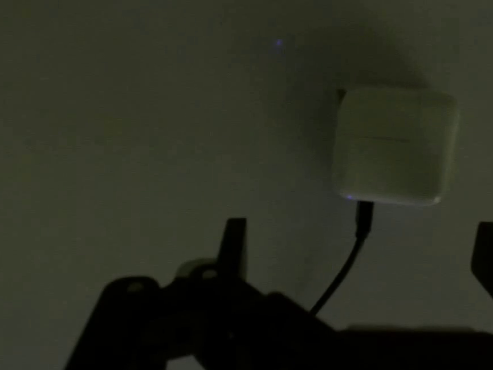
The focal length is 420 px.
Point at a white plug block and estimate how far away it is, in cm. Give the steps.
Location: (396, 121)
Edge pixels: (335, 138), (453, 151)
Apparent size = √((453 - 335)² + (151 - 138)²) = 119 px
Real size ≈ 4.4 cm
Distance = focal length × real size / apparent size = 420 × 4.4 / 119 = 15.5 cm
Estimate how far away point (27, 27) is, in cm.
18.6
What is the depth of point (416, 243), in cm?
20.3
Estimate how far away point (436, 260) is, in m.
0.205
